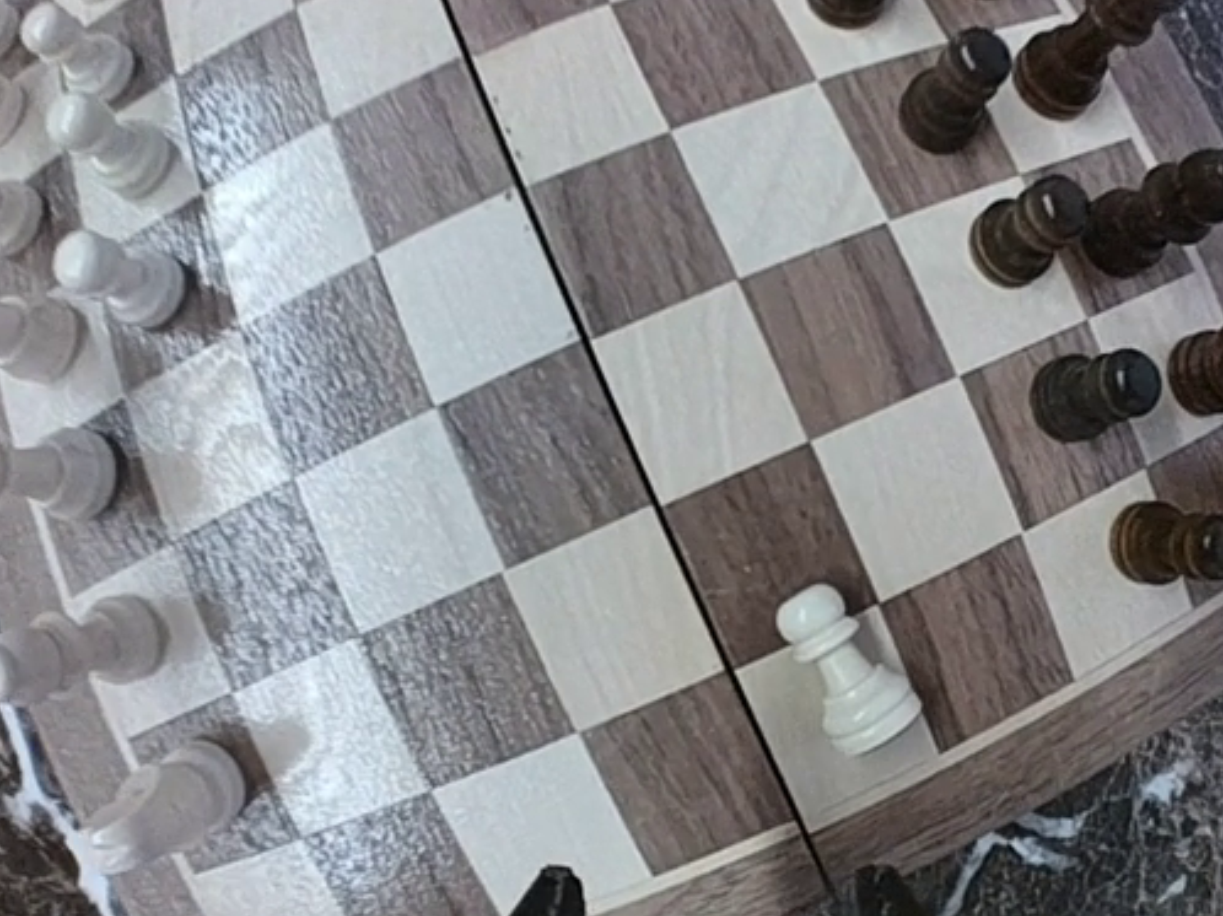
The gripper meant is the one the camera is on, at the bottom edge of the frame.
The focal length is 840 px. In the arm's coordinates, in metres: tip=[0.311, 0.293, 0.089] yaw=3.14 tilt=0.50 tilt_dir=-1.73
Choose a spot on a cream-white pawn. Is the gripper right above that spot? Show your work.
Cream-white pawn: pixel (870, 703)
Going straight down, the gripper lands at: (695, 787)
Error right in the image ≈ 0.030 m
Error up in the image ≈ 0.015 m
Image right, in the arm's axes = (cos(yaw), sin(yaw)) = (cos(3.14), sin(3.14)) = (-1.000, 0.002)
Image up, in the arm's axes = (-sin(yaw), cos(yaw)) = (-0.002, -1.000)
Move = error right · image right + error up · image up = 0.030 · (-1.000, 0.002) + 0.015 · (-0.002, -1.000) = (-0.030, -0.015) m
Target = tip + move = (0.311, 0.293) + (-0.030, -0.015) = (0.281, 0.278) m
Length of the move = √((-0.030)² + (-0.015)²) = 0.034 m
Lined up (within 0.02 m)? 0.034 ≥ 0.02, so no
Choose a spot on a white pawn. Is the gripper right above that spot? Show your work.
White pawn: pixel (133, 155)
Going straight down, the gripper lands at: (695, 787)
Error right in the image ≈ -0.109 m
Error up in the image ≈ 0.117 m
Image right, in the arm's axes = (cos(yaw), sin(yaw)) = (cos(3.14), sin(3.14)) = (-1.000, 0.002)
Image up, in the arm's axes = (-sin(yaw), cos(yaw)) = (-0.002, -1.000)
Move = error right · image right + error up · image up = -0.109 · (-1.000, 0.002) + 0.117 · (-0.002, -1.000) = (0.109, -0.117) m
Target = tip + move = (0.311, 0.293) + (0.109, -0.117) = (0.420, 0.176) m
Length of the move = √(0.109² + (-0.117)²) = 0.160 m
Lined up (within 0.02 m)? 0.160 ≥ 0.02, so no
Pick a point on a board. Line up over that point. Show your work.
Board: pixel (593, 340)
Going straight down, the gripper lands at: (695, 787)
Error right in the image ≈ -0.017 m
Error up in the image ≈ 0.078 m
Image right, in the arm's axes = (cos(yaw), sin(yaw)) = (cos(3.14), sin(3.14)) = (-1.000, 0.002)
Image up, in the arm's axes = (-sin(yaw), cos(yaw)) = (-0.002, -1.000)
Move = error right · image right + error up · image up = -0.017 · (-1.000, 0.002) + 0.078 · (-0.002, -1.000) = (0.017, -0.078) m
Target = tip + move = (0.311, 0.293) + (0.017, -0.078) = (0.328, 0.215) m
Length of the move = √(0.017² + (-0.078)²) = 0.080 m
Lined up before the move (within 0.02 m)? 0.080 ≥ 0.02, so no
